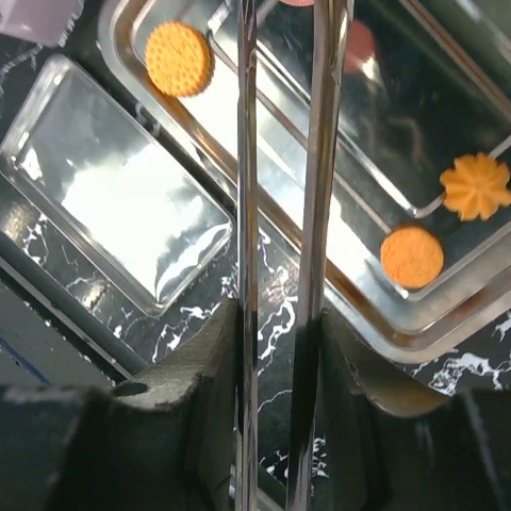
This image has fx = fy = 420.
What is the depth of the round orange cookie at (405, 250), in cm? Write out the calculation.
Actual size ≈ 4.4 cm
Endpoints: (389, 235), (434, 279)
Size in pixels = sqrt((434 - 389)^2 + (279 - 235)^2) = 63 px
Distance from the camera = focal length * actual size / size in pixels = 420 * 4.4 / 63 = 29.3 cm
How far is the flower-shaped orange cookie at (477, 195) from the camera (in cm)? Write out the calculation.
Actual size ≈ 4.0 cm
Endpoints: (472, 156), (480, 217)
Size in pixels = sqrt((480 - 472)^2 + (217 - 156)^2) = 62 px
Distance from the camera = focal length * actual size / size in pixels = 420 * 4.0 / 62 = 27.1 cm
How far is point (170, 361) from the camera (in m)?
0.094
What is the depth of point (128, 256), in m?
0.355
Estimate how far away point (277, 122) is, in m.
0.297
